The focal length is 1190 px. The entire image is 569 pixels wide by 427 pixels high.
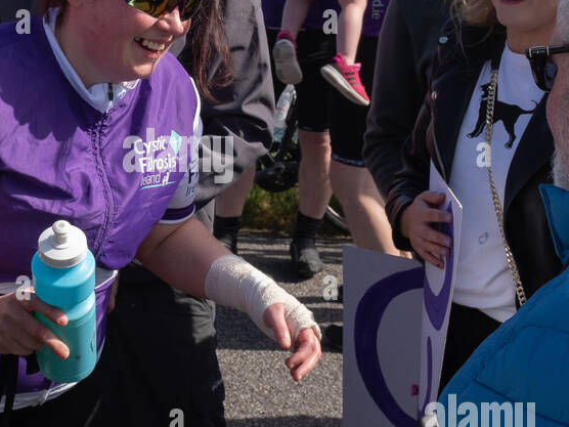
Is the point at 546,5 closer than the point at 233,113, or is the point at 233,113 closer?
the point at 546,5

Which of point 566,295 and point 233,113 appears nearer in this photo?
point 566,295

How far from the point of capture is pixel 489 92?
2879 millimetres

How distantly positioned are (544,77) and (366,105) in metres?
3.24

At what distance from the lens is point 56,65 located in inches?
102

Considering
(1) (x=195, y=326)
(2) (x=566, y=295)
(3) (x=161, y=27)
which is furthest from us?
(1) (x=195, y=326)

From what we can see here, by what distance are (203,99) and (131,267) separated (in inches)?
29.7

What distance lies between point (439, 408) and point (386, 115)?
1698 millimetres

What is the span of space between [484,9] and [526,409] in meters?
1.67

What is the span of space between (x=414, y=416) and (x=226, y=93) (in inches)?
46.2

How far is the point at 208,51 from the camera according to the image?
3264mm

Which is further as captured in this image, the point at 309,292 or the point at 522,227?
the point at 309,292

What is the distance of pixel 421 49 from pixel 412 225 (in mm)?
594

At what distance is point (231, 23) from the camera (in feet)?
11.6

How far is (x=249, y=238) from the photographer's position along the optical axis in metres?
6.47

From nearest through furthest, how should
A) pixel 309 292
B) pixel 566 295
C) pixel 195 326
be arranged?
pixel 566 295 < pixel 195 326 < pixel 309 292

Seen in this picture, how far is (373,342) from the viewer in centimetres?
298

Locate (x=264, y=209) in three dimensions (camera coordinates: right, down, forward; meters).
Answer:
(-0.11, -0.02, 6.68)

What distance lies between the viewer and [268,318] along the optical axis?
2.63m

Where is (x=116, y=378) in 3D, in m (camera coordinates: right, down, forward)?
(-0.42, 0.41, 2.97)

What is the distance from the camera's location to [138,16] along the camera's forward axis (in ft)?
8.41

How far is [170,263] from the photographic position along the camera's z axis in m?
2.89

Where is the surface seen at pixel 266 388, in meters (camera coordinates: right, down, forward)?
(-0.07, 0.70, 4.80)
